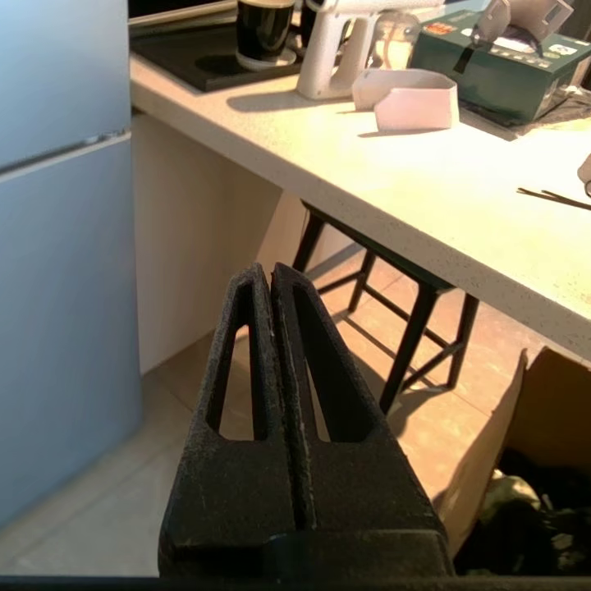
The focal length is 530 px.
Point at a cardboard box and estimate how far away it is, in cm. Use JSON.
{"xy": [508, 75], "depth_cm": 81.6}
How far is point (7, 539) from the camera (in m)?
1.11
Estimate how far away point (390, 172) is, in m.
0.69
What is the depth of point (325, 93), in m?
0.84
